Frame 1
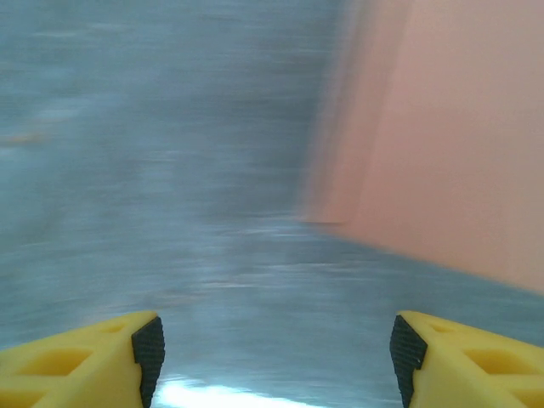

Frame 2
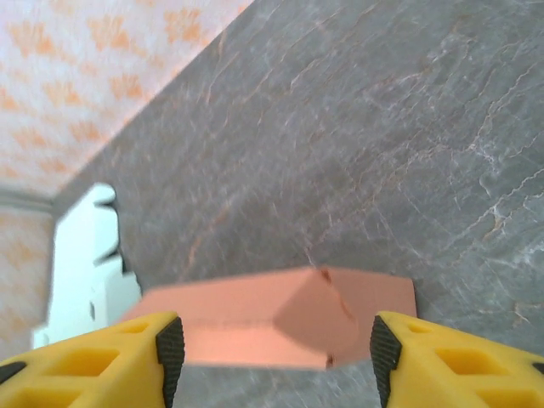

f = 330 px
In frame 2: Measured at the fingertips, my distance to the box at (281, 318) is 34 mm.
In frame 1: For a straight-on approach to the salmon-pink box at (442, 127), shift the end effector 61 mm right and 44 mm up.
